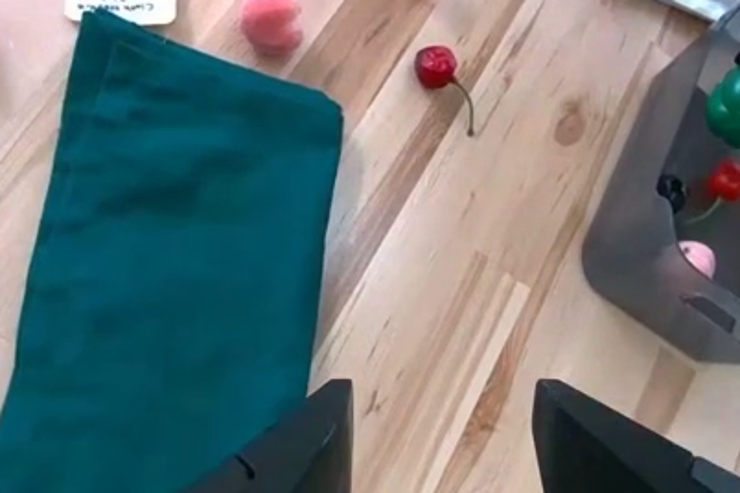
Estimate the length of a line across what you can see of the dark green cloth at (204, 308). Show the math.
Real size ~ 12.4 cm
Edge pixels: (30, 268), (313, 333)
Size in the image = sqrt((313 - 30)**2 + (333 - 268)**2) = 290 px
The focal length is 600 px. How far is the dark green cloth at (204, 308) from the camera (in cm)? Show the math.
Depth = focal length * real size / size in the image = 600 * 12.4 / 290 = 25.7 cm
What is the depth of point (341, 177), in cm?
31.6
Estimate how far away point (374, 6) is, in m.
0.34
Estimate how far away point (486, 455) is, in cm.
31.8
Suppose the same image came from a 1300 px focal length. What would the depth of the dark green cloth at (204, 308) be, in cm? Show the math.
Depth = focal length * real size / size in the image = 1300 * 12.4 / 290 = 55.6 cm
